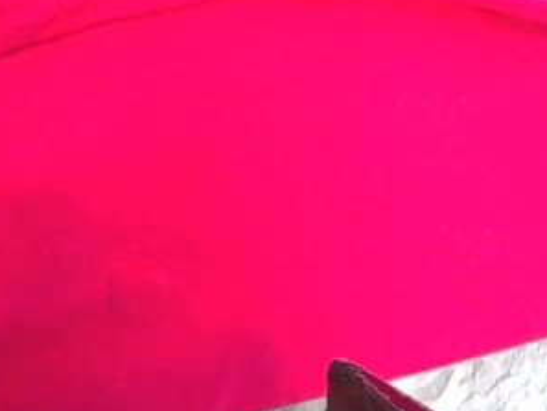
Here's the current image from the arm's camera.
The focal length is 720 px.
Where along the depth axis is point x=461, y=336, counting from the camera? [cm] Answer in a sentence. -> The distance between the lens and point x=461, y=336 is 23.9 centimetres.
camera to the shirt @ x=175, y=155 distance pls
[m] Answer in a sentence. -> Measured from the camera, the shirt @ x=175, y=155 is 0.181 metres away.
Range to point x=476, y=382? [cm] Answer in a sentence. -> From where the picture was taken, point x=476, y=382 is about 24.6 centimetres away.
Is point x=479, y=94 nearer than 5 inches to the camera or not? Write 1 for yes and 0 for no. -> 0
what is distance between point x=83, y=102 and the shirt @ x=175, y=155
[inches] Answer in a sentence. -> The distance of point x=83, y=102 from the shirt @ x=175, y=155 is about 1.0 inches.
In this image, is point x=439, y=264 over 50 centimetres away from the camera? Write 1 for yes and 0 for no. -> 0
